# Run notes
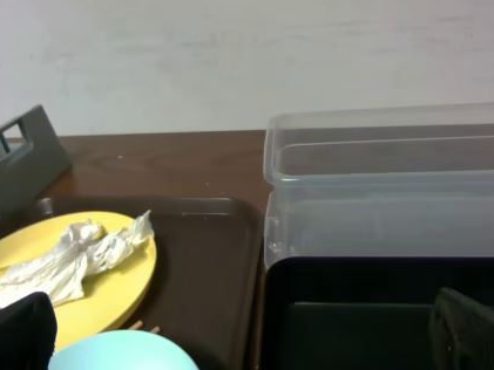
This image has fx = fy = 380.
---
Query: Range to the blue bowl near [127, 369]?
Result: I'd estimate 0.243m.
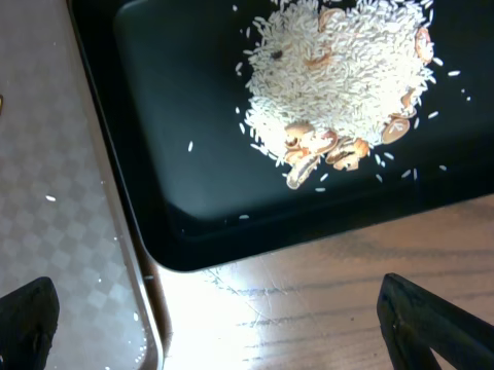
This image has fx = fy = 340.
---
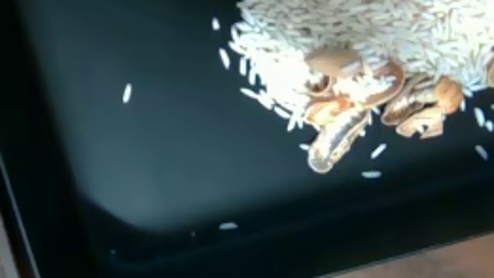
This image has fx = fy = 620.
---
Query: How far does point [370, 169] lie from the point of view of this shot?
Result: Close to 0.228m.
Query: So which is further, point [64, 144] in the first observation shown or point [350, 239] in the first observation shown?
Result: Point [64, 144] in the first observation shown is further away.
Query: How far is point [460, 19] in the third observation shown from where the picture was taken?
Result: Estimated at 0.224m.
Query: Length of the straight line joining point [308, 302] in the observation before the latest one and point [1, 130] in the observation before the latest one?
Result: Looks like 0.253m.
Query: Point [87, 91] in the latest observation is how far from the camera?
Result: Depth: 0.222m.
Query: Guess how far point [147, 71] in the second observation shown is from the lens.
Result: Around 0.220m.
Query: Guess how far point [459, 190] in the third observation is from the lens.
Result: It's 0.229m away.
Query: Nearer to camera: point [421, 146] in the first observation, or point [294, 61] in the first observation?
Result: The closer one is point [421, 146] in the first observation.
